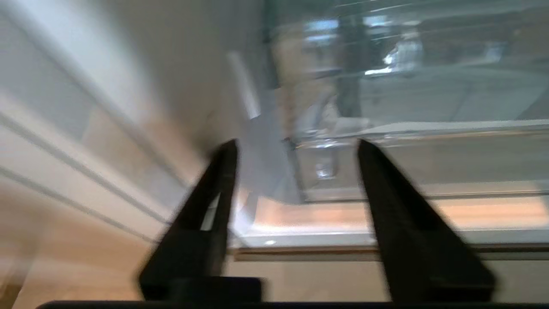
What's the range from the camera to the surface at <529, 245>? 7.9 inches.
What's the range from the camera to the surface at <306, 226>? 7.6 inches.
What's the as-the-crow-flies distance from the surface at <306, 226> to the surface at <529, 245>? 6.5 inches.
